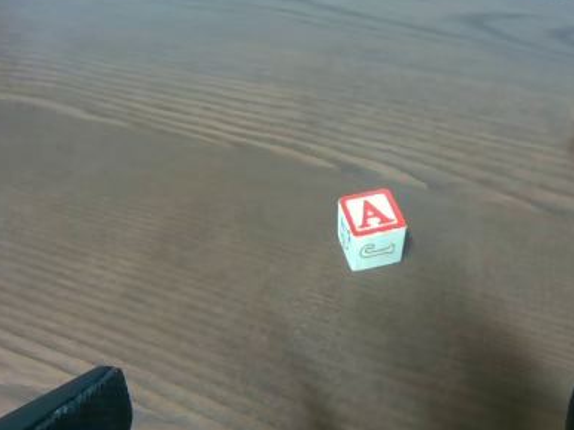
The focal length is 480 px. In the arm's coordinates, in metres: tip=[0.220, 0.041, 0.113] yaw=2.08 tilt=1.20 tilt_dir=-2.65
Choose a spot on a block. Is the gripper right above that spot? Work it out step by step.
Block: pixel (373, 224)
Where the gripper would land: below the image
Gap right in the image ≈ 0.018 m
Gap up in the image ≈ 0.132 m
Image right, in the arm's axes = (cos(yaw), sin(yaw)) = (cos(2.08), sin(2.08)) = (-0.487, 0.873)
Image up, in the arm's axes = (-sin(yaw), cos(yaw)) = (-0.873, -0.487)
Move = gap right × image right + gap up × image up = 0.018 × (-0.487, 0.873) + 0.132 × (-0.873, -0.487) = (-0.124, -0.049) m
Goal = tip + move = (0.220, 0.041) + (-0.124, -0.049) = (0.096, -0.008) m
Distance to move = √((-0.124)² + (-0.049)²) = 0.133 m
Lined up (within 0.02 m)? 0.133 ≥ 0.02, so no
